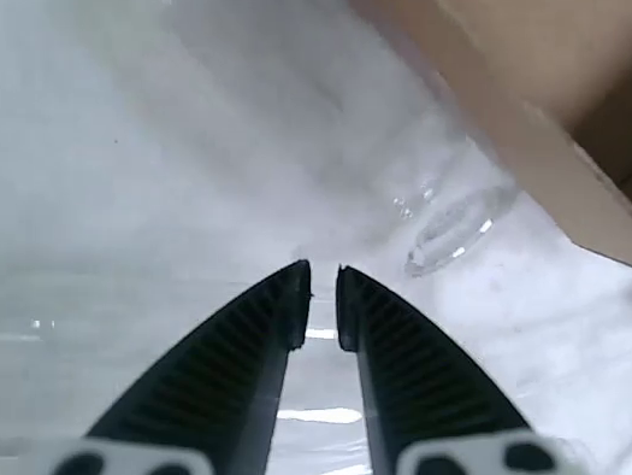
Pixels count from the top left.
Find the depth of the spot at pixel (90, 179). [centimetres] 14.9 cm.
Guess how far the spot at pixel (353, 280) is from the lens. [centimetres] 13.0 cm.
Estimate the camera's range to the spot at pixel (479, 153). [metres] 0.153 m.
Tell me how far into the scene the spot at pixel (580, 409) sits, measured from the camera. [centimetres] 16.6 cm.
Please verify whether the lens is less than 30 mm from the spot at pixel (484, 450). No.
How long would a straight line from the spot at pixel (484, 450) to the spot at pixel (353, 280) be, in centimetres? 5.8 cm.
